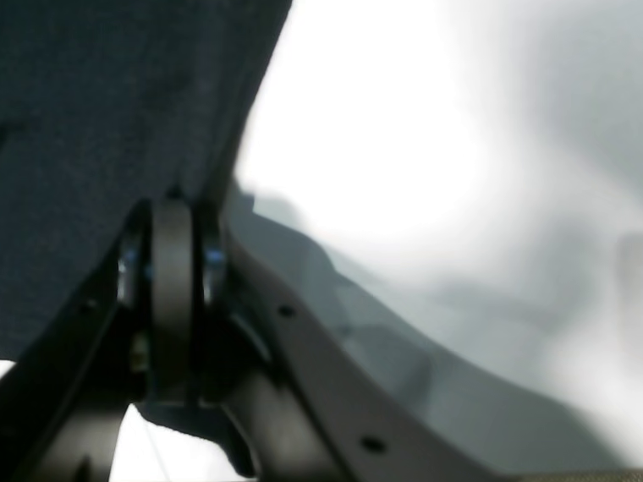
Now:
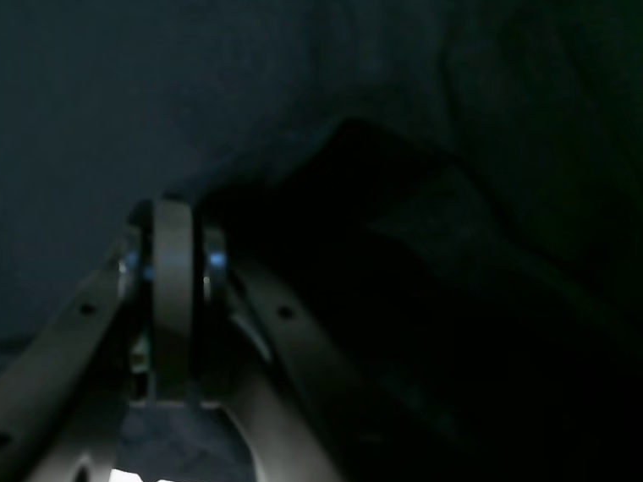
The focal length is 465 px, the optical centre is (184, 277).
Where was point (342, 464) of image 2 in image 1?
on the gripper
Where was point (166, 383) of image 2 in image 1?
on the gripper
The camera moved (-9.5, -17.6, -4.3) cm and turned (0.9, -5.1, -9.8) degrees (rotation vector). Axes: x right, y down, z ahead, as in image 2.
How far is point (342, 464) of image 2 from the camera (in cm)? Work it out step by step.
In image 1: it moves with the camera, so can't triangulate
Depth ≈ 5.5 cm
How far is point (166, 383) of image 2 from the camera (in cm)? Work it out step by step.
In image 1: it moves with the camera, so can't triangulate
Depth ≈ 10.1 cm
